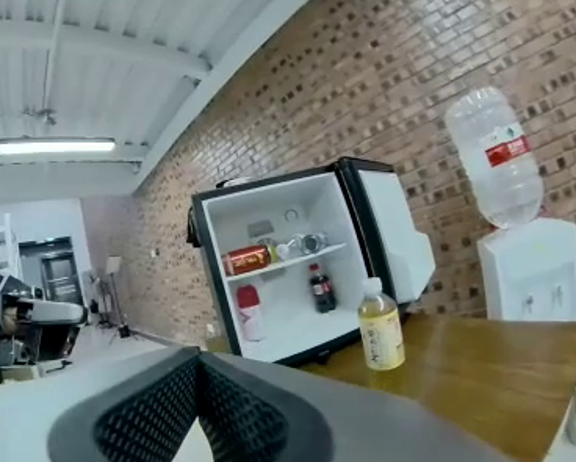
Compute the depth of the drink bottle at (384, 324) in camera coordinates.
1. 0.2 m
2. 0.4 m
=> 2
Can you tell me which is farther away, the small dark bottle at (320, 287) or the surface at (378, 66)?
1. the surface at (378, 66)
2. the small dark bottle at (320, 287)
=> 1
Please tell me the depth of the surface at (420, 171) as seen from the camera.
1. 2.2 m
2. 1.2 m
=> 2
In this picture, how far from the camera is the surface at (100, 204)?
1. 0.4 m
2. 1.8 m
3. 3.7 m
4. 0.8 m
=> 3
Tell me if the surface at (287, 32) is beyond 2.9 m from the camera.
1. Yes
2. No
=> 2
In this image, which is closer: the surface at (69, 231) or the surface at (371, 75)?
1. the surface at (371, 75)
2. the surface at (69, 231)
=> 1
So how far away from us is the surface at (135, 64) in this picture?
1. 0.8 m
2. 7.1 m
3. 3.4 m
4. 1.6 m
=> 4
